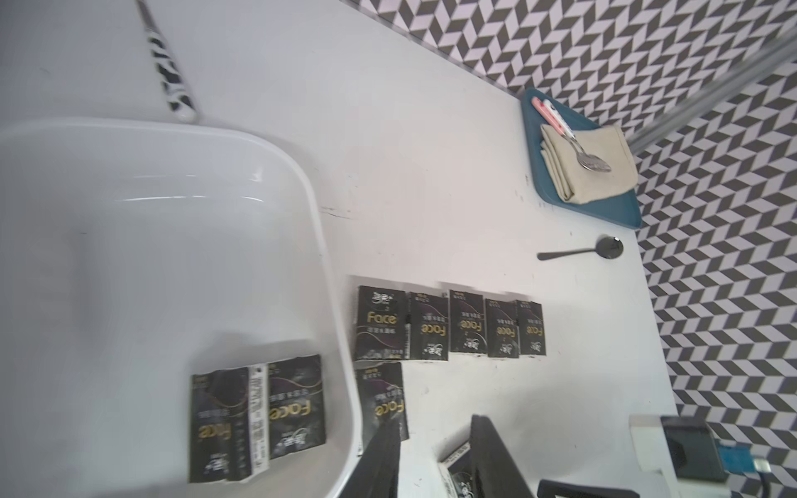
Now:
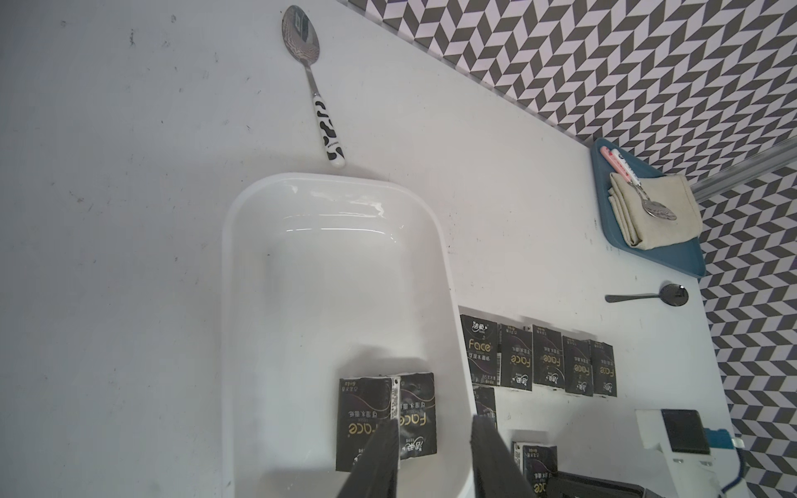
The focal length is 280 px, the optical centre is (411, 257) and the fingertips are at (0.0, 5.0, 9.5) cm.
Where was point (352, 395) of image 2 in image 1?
[202, 393]
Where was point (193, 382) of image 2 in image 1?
out of view
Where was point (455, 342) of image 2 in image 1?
[332, 320]
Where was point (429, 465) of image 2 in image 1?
[316, 459]
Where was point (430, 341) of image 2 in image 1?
[315, 320]
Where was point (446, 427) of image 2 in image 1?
[336, 413]
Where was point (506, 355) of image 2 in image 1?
[416, 326]
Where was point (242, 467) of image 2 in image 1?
out of view
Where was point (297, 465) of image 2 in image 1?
[138, 483]
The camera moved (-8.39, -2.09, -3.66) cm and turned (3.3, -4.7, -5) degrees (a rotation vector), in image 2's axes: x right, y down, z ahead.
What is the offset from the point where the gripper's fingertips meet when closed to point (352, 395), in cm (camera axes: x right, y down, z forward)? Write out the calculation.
In image 1: (202, 393)
Lens distortion: small
Without the rotation = (202, 393) rotated by (-3.3, 4.7, 5) degrees = (220, 388)
Parallax in x = 220 - 352 = -132 px
Pixels from centre = 220 - 411 = -191 px
Depth = (focal length × move right - pixels from centre × move ahead) / parallax = (280 × (-8.39) - (-191) × (-3.66)) / (-132) = (-2349.2 - 699.06) / (-132) = -3048.26 / (-132) = 23.1 cm
Right of the camera ≈ -4.9 cm
Down from the camera ≈ 10.7 cm
From the fingertips = (right, down, depth) - fingertips = (-4.9, 10.7, 23.1) - (0.0, 5.0, 9.5) = (-4.9, 5.7, 13.6) cm
Between the fingers? no
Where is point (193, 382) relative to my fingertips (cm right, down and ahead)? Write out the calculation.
In image 1: out of view, so can't triangulate
Estimated depth ≈ 20.6 cm
Right of the camera ≈ -16.2 cm
Down from the camera ≈ 8.6 cm
From the fingertips = (right, down, depth) - fingertips = (-16.2, 8.6, 20.6) - (0.0, 5.0, 9.5) = (-16.2, 3.6, 11.1) cm
Between the fingers? no
